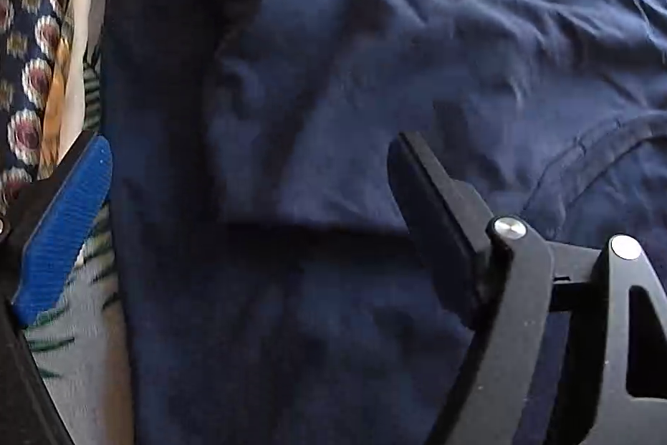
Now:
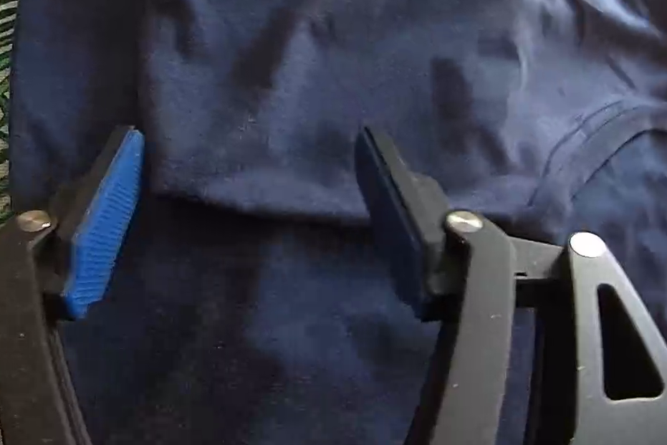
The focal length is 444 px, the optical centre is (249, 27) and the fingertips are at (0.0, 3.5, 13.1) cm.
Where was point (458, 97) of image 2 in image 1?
[459, 131]
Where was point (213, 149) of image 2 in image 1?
[264, 186]
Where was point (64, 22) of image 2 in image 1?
[138, 97]
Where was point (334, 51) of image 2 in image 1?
[359, 99]
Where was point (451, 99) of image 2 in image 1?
[453, 134]
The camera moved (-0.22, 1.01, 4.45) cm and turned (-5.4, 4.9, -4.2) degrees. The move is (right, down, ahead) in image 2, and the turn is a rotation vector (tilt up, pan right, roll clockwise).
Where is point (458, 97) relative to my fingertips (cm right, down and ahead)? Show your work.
Match in image 1: (459, 131)
Lens distortion: too large to triangulate
Depth by eye ≈ 14.8 cm
Right of the camera ≈ 7.6 cm
Down from the camera ≈ 2.5 cm
Offset = (right, down, depth) − fingertips = (7.6, 2.5, 14.8) − (0.0, 3.5, 13.1) = (7.6, -1.0, 1.7) cm
Between the fingers? no
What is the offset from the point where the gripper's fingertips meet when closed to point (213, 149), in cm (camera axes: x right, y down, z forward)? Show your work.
Match in image 1: (264, 186)
Lens distortion: too large to triangulate
Depth by eye ≈ 11.7 cm
Right of the camera = (x − centre x) × depth / focal length = (213 − 249) × 11.7 / 444 = -0.9 cm
Down from the camera = (y − centre y) × depth / focal length = (149 − 27) × 11.7 / 444 = 3.2 cm
Offset = (right, down, depth) − fingertips = (-0.9, 3.2, 11.7) − (0.0, 3.5, 13.1) = (-0.9, -0.3, -1.4) cm
Between the fingers? yes
